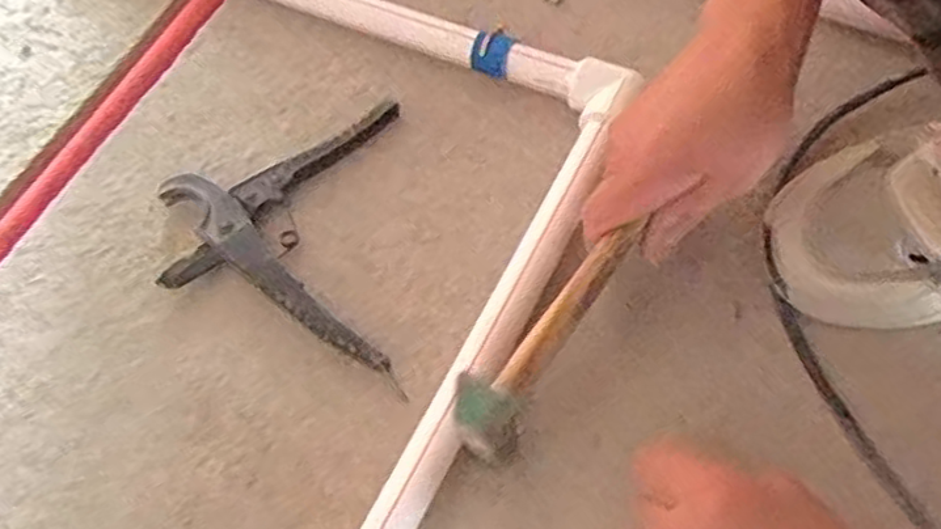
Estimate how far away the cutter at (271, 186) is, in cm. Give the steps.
Opposite edges: (384, 100), (384, 370)
Physical size parallel to the image plane ≈ 17.0 cm
Apparent size = 370 − 100 = 270 px
Focal length ≈ 770 px
Distance from the camera = focal length × physical size ÷ apparent size = 770 × 17.0 ÷ 270 = 48.5 cm
